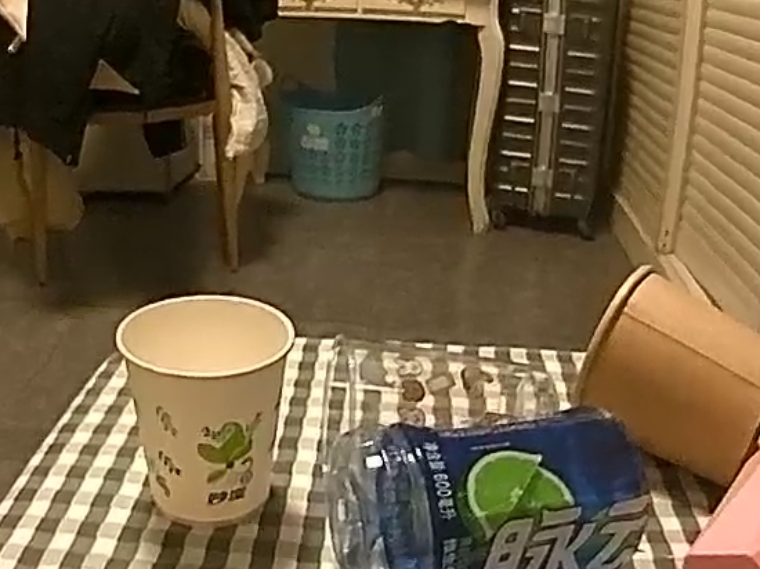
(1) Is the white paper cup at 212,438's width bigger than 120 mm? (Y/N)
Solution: N.
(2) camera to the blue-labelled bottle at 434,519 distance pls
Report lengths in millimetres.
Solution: From the viewpoint of this photo, the blue-labelled bottle at 434,519 is 270 mm away.
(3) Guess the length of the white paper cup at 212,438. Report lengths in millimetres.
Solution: Judging from the image, the white paper cup at 212,438 is about 97 mm long.
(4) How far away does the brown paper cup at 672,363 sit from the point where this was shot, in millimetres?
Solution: In this image, the depth of the brown paper cup at 672,363 is roughly 348 mm.
